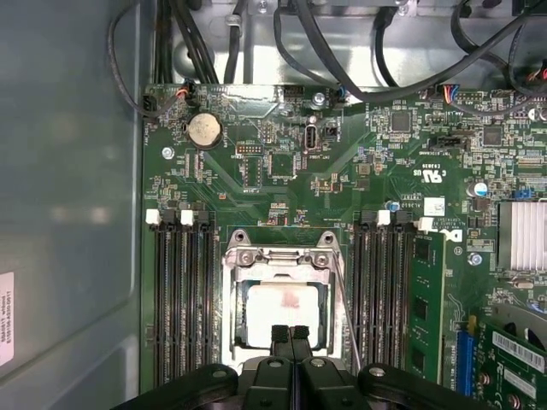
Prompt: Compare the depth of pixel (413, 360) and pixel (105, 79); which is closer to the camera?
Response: pixel (105, 79)

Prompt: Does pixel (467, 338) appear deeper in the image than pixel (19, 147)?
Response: yes

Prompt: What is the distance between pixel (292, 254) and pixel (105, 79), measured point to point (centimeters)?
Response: 14.0

